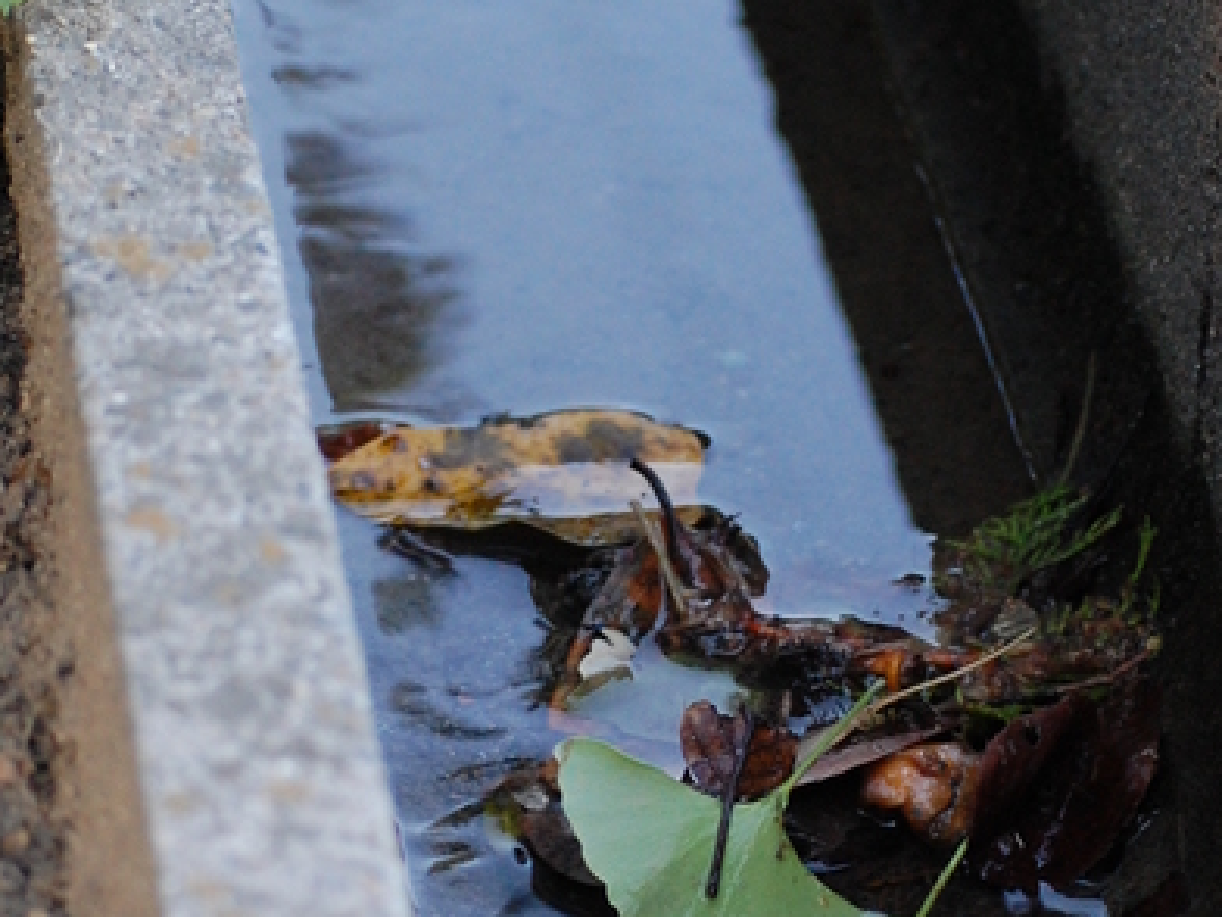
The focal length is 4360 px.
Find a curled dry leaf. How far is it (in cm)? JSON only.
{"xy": [509, 472], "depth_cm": 79.2}
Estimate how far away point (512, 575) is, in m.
0.782
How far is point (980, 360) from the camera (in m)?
0.838
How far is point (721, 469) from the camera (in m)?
0.799
